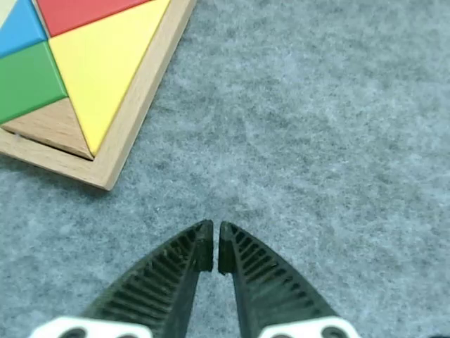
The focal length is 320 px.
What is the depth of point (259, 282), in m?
0.091
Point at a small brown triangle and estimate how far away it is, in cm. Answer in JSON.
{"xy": [52, 126], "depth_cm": 14.6}
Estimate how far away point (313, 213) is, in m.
0.146
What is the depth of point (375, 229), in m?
0.143
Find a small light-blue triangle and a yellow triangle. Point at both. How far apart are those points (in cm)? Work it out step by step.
Small light-blue triangle: at (22, 31), depth ≈ 16.0 cm
Yellow triangle: at (97, 55), depth ≈ 15.7 cm
Difference across the image ≈ 4.2 cm
Depth difference = 16.0 − 15.7 = 0.3 cm
Total distance = √(difference across the image² + depth difference²) = √(4.2² + 0.3²) = 4.2 cm
